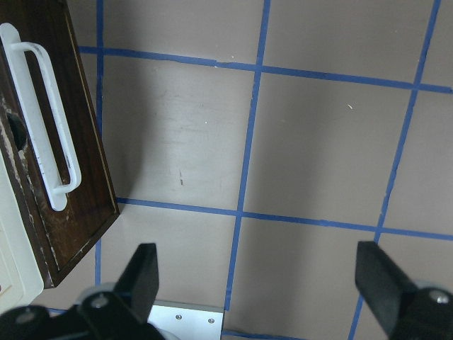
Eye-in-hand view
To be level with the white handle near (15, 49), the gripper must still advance 7.8in.
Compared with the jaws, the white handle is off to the left.
